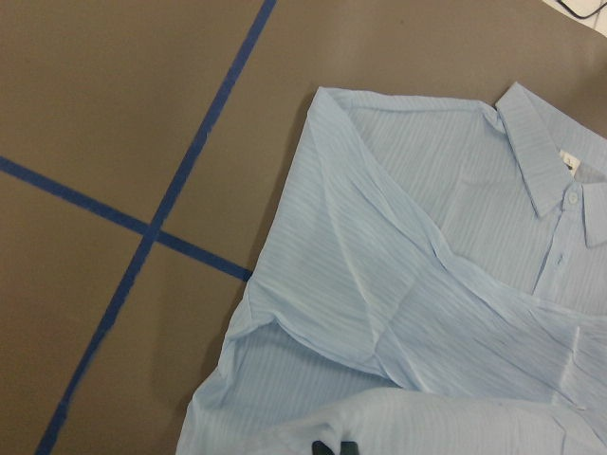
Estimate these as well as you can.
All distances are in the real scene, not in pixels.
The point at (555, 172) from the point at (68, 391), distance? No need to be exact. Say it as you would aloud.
Forty-eight centimetres
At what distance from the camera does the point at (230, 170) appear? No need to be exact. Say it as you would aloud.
Thirty-seven centimetres
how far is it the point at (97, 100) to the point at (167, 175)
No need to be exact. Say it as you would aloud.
Eight centimetres
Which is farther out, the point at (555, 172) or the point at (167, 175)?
The point at (555, 172)
